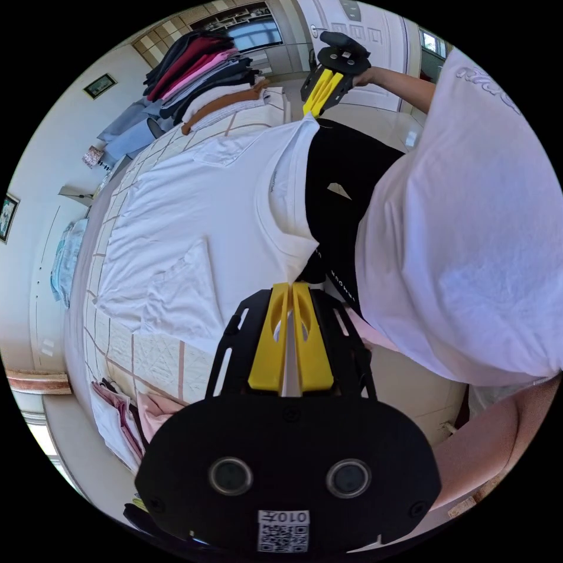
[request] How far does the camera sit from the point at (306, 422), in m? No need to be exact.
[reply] around 0.04 m
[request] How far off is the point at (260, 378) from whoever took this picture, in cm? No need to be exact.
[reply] around 6 cm
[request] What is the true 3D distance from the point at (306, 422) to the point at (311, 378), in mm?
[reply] around 21 mm
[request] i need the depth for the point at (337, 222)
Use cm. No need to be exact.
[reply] around 37 cm
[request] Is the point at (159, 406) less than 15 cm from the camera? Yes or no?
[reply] no
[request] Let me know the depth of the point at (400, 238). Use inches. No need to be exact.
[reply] around 7 in
